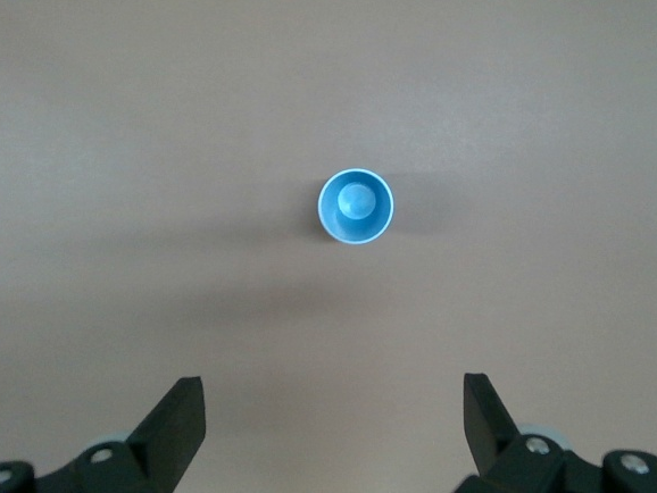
Along the gripper's pointing direction, how far is the fingertip plane from the blue cup near [356, 198] in cm? Number only.
Answer: 40.0
What planar move lines the claw up with the blue cup near [356, 198], no forward motion in cm? Number only. Positive means right and down.
Answer: (0.6, -4.4)
